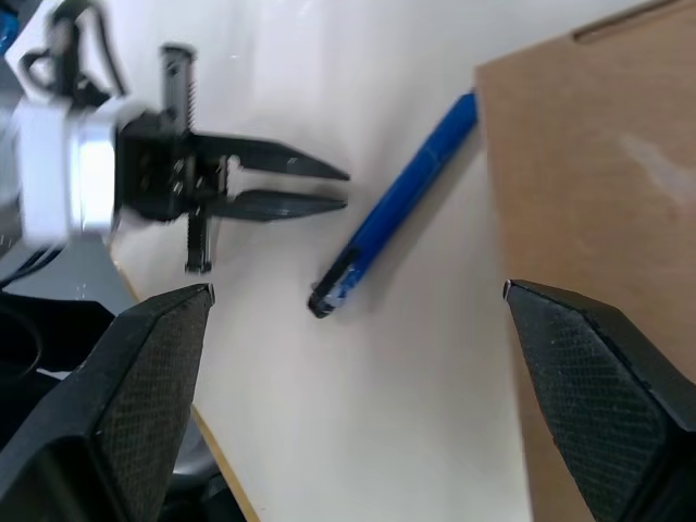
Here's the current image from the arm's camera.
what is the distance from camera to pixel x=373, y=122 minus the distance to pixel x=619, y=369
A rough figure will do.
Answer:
15 cm
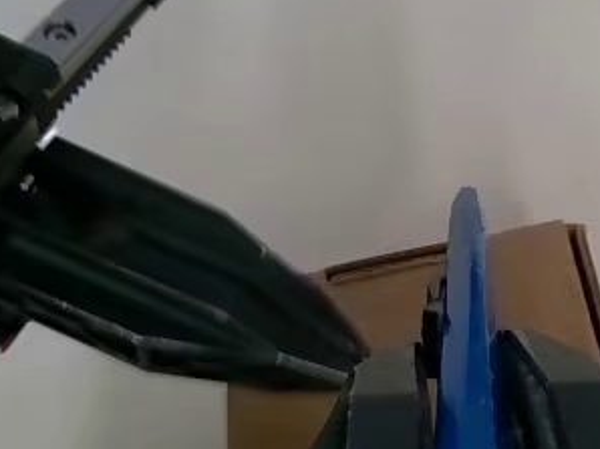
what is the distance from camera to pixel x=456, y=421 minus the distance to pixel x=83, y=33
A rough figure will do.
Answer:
-11 cm
